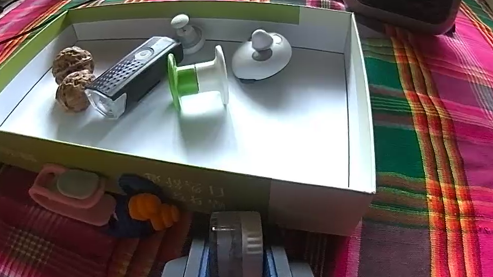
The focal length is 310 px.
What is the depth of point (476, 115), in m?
0.172
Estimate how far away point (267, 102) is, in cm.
18.2
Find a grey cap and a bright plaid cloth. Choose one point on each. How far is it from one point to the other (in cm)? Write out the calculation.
Grey cap: at (235, 247), depth ≈ 10.1 cm
Bright plaid cloth: at (464, 140), depth ≈ 15.8 cm
Offset across the image ≈ 15.0 cm
Depth offset = 15.8 − 10.1 = 5.7 cm
Distance = √(offset across the image² + depth offset²) = √(15.0² + 5.7²) = 16.0 cm
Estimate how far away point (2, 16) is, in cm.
36.7
